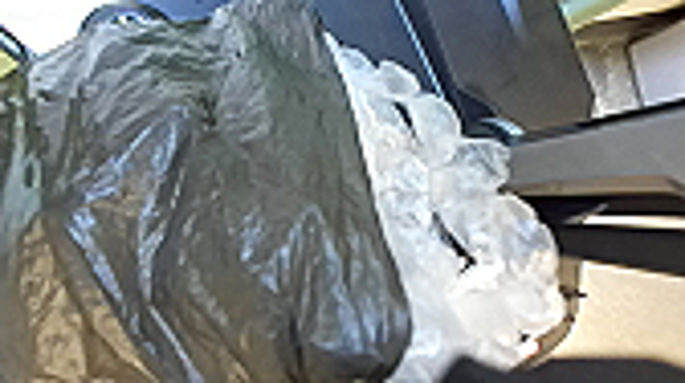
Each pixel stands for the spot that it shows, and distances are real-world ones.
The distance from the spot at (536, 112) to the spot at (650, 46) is 0.865m.
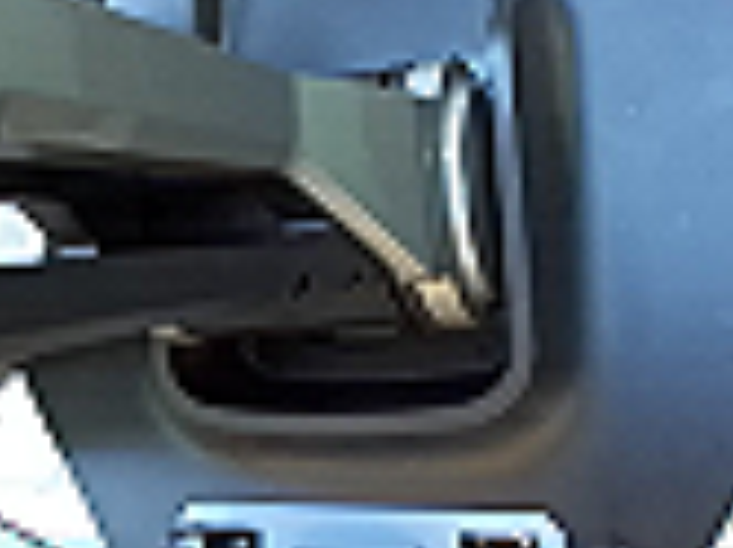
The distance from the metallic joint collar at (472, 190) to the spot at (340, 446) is 0.166m.
